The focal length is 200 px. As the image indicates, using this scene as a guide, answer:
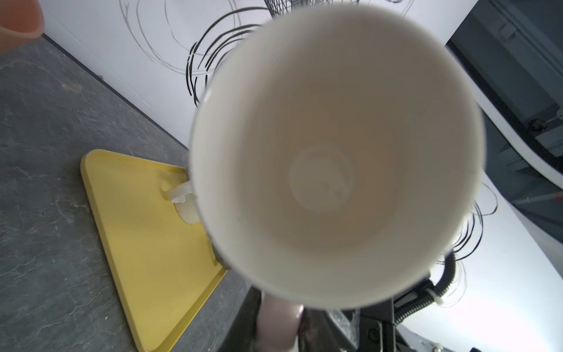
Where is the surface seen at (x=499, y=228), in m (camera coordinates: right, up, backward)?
(0.739, -0.154, -0.659)

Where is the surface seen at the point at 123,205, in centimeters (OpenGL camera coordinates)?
(-22.7, -3.6, -28.6)

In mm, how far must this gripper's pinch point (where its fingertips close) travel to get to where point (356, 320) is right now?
77

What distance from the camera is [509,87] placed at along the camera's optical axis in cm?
165.3

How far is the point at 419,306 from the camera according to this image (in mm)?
214

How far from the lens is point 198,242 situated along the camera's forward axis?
452 mm

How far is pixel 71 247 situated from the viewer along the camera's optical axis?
20.6 centimetres

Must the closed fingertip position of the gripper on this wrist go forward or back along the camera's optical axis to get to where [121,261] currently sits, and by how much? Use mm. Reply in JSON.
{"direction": "forward", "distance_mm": 156}

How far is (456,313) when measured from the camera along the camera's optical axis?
0.612 meters

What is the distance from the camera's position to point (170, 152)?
489mm

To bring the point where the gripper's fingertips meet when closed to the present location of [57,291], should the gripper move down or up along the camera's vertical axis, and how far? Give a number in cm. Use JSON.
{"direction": "down", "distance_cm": 4.6}

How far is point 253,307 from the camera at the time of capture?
0.075 meters

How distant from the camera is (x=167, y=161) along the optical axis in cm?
45.8

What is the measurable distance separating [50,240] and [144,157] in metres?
0.215

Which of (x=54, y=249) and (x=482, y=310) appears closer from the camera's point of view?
(x=54, y=249)

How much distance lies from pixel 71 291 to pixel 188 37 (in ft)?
1.335

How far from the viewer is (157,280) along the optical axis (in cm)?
29.5

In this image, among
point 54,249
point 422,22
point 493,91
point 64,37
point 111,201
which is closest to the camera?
point 54,249

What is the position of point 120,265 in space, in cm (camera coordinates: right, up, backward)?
(-20.1, -10.1, -24.7)

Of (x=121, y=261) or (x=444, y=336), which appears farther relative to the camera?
(x=444, y=336)

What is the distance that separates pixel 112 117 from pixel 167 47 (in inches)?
6.39

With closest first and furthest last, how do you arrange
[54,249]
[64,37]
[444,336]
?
[54,249]
[64,37]
[444,336]

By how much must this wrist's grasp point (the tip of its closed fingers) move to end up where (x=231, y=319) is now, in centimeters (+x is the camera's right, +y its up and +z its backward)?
(-11.6, -26.3, -37.8)

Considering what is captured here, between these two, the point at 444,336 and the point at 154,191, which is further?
the point at 444,336

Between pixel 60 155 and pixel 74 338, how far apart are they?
7.16 inches

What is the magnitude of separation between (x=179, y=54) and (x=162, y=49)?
0.098ft

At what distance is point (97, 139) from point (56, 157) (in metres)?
0.074
